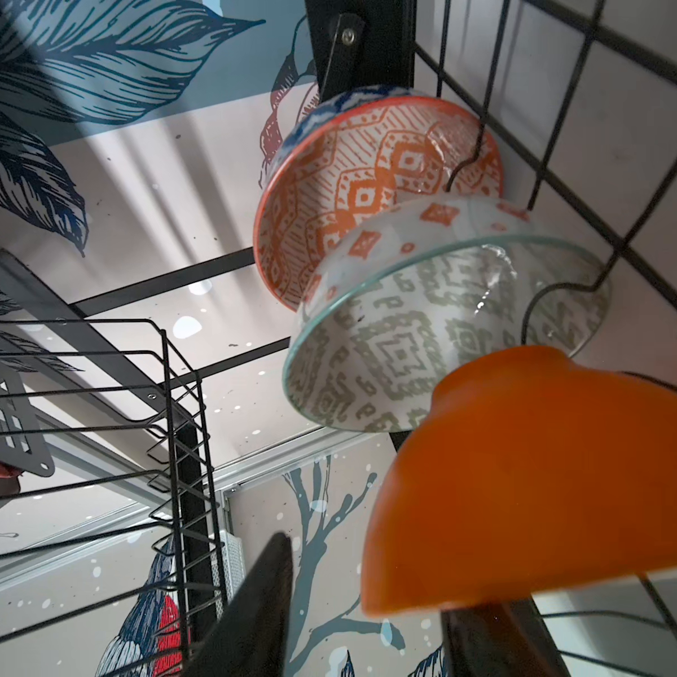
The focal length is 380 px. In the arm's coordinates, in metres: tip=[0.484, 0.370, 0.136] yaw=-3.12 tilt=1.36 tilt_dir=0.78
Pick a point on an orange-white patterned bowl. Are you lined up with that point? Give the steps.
Orange-white patterned bowl: at (382, 156)
Going straight down, the gripper lands at: (372, 545)
Gap right in the picture ≈ -0.121 m (as if seen from straight overhead; perspective puts the point's pixel right of the landing spot)
Gap up in the picture ≈ -0.012 m (as if seen from straight overhead; perspective puts the point's pixel above the landing spot)
Picture right, in the arm's axes = (cos(yaw), sin(yaw)) = (cos(-3.12), sin(-3.12)) = (-1.000, -0.022)
Picture up, in the arm's axes = (-sin(yaw), cos(yaw)) = (0.022, -1.000)
Move = gap right · picture right + gap up · picture up = -0.121 · (-1.000, -0.022) + (-0.012) · (0.022, -1.000) = (0.121, 0.015) m
Target = tip + move = (0.484, 0.370) + (0.121, 0.015) = (0.605, 0.385) m
Length of the move = √(0.121² + 0.015²) = 0.122 m
Lined up (within 0.02 m)? 0.122 ≥ 0.02, so no
